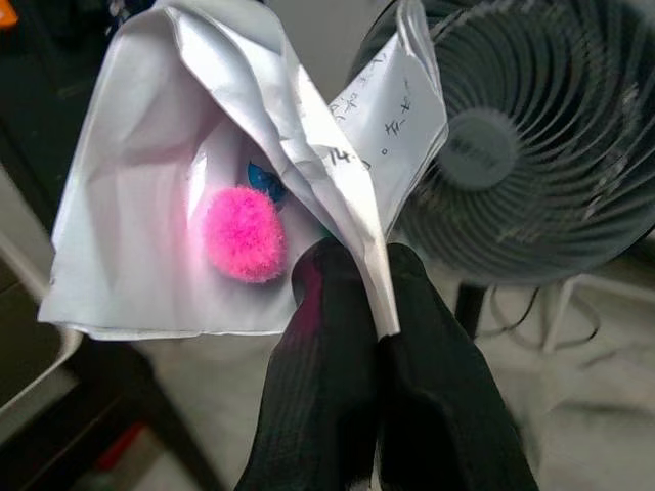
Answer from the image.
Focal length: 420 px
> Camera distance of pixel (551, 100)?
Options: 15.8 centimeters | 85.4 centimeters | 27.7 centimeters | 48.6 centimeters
27.7 centimeters
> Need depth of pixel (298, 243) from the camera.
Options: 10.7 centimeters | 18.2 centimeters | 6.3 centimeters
10.7 centimeters
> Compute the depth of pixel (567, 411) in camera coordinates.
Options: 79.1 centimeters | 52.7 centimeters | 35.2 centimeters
79.1 centimeters
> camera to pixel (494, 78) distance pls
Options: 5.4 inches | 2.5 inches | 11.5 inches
11.5 inches
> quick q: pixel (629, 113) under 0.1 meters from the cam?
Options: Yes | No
No
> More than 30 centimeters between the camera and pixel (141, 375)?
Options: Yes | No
Yes
